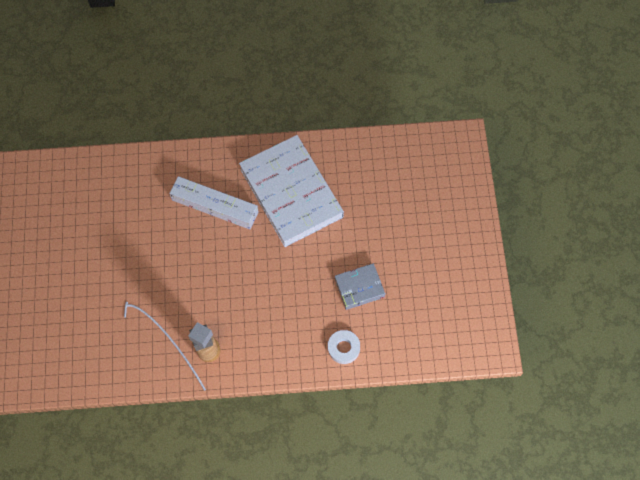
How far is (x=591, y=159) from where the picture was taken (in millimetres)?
3165

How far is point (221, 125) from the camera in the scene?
10.574ft

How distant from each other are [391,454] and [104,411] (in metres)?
0.860

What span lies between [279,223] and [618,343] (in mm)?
1339

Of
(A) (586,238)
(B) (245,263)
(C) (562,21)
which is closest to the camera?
(B) (245,263)

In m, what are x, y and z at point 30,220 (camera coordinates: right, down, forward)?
(-0.647, -0.044, 2.155)

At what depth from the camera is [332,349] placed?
2019mm

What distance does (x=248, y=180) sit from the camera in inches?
85.43

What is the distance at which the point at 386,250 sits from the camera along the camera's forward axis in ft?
6.959

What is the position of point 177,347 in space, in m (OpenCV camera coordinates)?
(-0.301, 0.227, 2.039)

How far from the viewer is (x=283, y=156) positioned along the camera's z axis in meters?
2.172

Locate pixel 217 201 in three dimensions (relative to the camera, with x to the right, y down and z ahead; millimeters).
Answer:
(-226, -85, 2126)

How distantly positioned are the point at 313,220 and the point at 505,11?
162.2 centimetres

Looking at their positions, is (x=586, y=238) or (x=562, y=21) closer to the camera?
(x=586, y=238)

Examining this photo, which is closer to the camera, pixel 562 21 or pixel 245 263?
pixel 245 263

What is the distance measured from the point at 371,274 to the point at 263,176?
1.086 ft

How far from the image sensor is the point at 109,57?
10.910 ft

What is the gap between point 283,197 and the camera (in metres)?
2.134

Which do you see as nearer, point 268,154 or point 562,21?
point 268,154

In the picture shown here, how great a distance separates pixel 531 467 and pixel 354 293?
1067 mm

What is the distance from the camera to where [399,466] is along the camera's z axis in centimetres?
280.1

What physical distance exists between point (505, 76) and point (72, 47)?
149.6 cm

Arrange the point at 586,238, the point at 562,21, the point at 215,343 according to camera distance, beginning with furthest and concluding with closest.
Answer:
the point at 562,21 > the point at 586,238 > the point at 215,343
